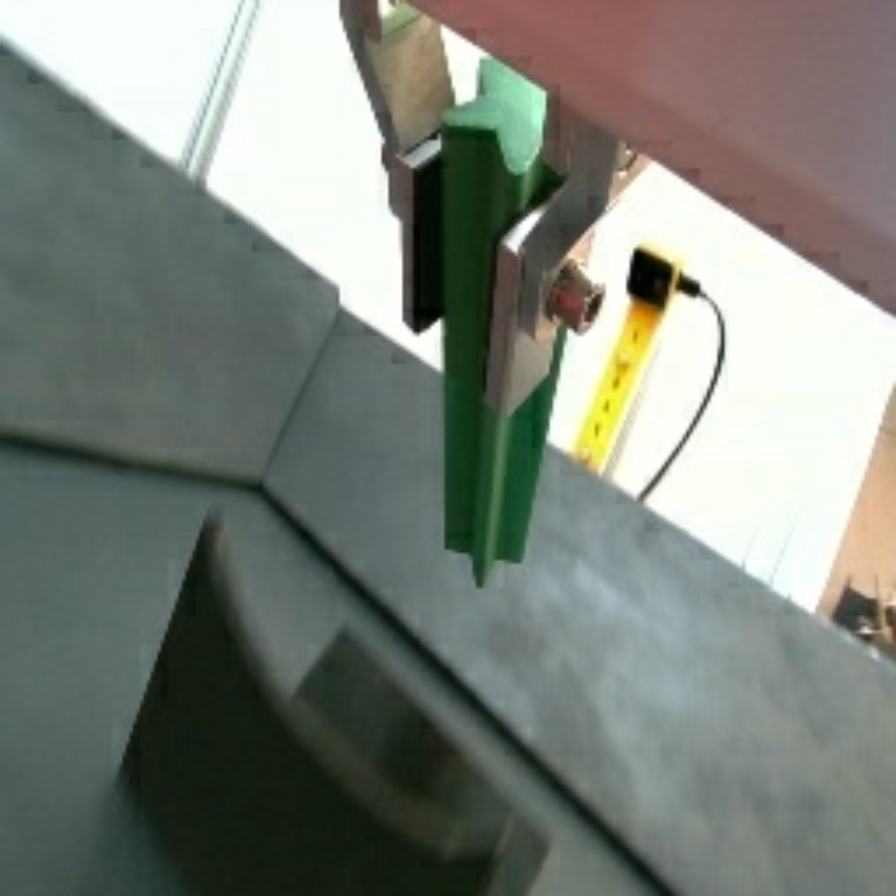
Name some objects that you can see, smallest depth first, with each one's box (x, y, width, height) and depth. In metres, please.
- dark gray curved part: [126, 522, 420, 374], 0.146 m
- dark gray curved part: [266, 315, 630, 581], 0.348 m
- dark gray curved part: [0, 56, 336, 427], 0.407 m
- yellow metal bar: [574, 245, 108, 227], 0.546 m

